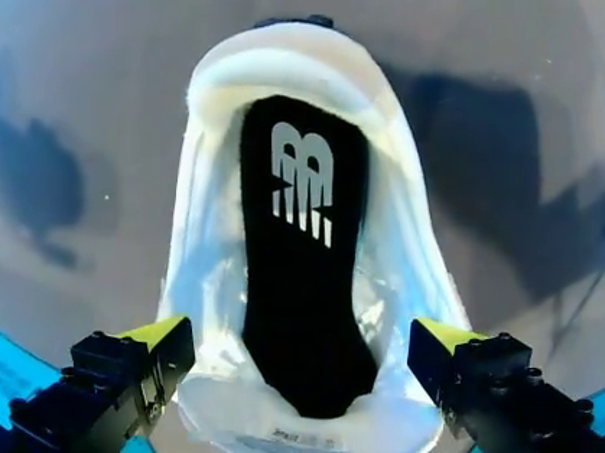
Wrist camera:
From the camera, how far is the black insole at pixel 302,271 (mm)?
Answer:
It's about 153 millimetres away.
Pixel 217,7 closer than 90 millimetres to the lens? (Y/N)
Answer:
N.
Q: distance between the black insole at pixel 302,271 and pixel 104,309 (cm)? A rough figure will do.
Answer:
Estimated: 21 centimetres.
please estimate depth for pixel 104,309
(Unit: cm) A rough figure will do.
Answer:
Roughly 23 centimetres.
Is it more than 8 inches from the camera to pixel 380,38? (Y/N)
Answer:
N.
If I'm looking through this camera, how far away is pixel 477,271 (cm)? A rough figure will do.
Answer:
I'd estimate 19 centimetres.
